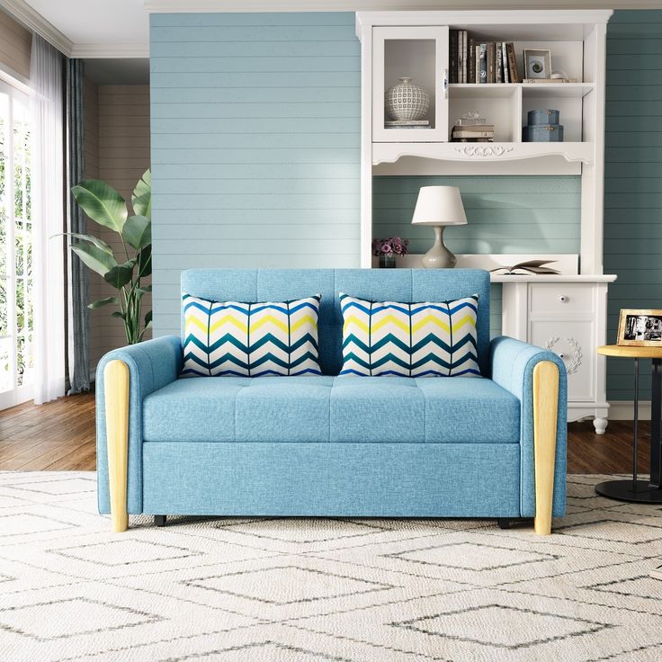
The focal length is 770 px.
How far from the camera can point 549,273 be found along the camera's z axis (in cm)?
438

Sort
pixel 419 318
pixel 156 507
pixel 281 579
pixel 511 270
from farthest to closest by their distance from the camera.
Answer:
pixel 511 270
pixel 419 318
pixel 156 507
pixel 281 579

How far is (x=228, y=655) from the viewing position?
1.61 m

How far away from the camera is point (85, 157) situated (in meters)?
6.32

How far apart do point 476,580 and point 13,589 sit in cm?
121

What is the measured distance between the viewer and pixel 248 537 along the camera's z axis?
242 centimetres

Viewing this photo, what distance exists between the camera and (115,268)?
527 centimetres

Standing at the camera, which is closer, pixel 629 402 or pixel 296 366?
pixel 296 366

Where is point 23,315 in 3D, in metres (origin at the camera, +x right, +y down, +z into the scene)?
(-2.19, -0.11, 5.47)

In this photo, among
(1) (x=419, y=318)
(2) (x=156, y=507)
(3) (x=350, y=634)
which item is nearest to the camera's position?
(3) (x=350, y=634)

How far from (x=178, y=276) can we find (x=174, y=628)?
10.6 ft

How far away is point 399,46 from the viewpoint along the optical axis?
4457 millimetres

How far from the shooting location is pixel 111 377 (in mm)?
2410

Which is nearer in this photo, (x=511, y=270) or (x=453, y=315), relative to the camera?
(x=453, y=315)

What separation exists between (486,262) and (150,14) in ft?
8.37

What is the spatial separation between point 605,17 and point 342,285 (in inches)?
96.0

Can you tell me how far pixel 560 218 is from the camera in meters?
4.74

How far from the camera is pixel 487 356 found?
3082mm

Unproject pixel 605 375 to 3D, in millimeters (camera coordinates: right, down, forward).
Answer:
(1602, 260, 4465)

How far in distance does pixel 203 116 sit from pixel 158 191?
1.76 ft

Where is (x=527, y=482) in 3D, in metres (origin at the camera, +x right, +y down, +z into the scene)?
(0.62, 0.48, 2.40)

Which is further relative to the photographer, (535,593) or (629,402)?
(629,402)

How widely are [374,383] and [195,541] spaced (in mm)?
812
